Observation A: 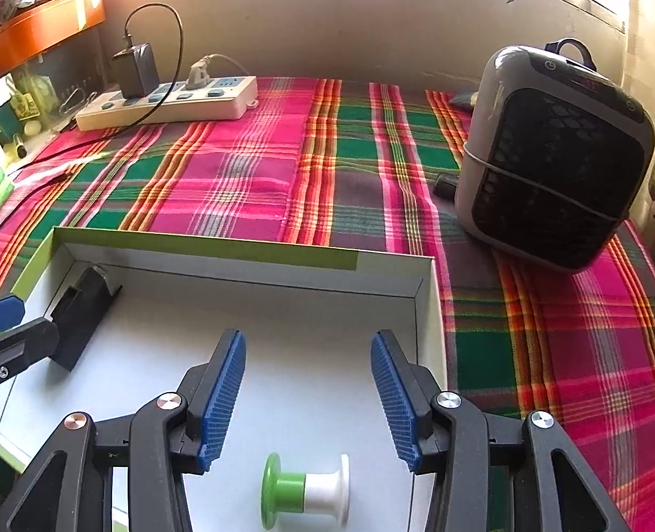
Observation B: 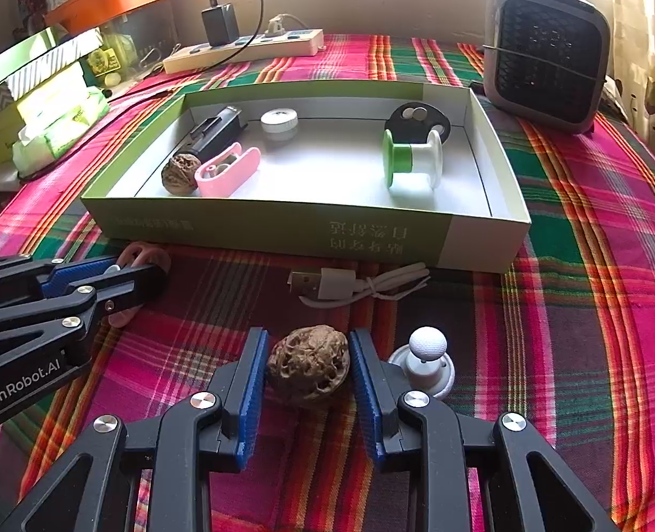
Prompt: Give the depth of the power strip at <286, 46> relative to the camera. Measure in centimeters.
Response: approx. 37.0 centimeters

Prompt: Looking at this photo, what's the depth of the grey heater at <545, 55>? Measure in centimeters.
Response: approx. 18.4 centimeters

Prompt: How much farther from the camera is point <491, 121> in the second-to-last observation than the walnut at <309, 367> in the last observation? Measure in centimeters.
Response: 4.9 centimeters

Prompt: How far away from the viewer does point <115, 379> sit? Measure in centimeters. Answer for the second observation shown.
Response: approx. 12.4 centimeters

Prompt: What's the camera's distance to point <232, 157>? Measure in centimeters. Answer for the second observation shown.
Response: approx. 19.8 centimeters

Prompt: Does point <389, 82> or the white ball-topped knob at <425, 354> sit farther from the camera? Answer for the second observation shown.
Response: point <389, 82>

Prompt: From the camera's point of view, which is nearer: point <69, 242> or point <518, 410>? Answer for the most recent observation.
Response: point <518, 410>

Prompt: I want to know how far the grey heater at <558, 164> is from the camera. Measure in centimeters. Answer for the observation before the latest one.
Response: approx. 13.9 centimeters

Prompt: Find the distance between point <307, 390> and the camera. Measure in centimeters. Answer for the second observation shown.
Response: approx. 10.1 centimeters

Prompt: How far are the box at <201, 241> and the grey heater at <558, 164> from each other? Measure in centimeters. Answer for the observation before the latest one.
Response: approx. 19.6 centimeters

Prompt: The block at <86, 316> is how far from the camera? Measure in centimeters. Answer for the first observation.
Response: approx. 14.6 centimeters

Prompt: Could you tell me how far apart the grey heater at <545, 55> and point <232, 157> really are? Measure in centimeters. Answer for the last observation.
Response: approx. 26.5 centimeters

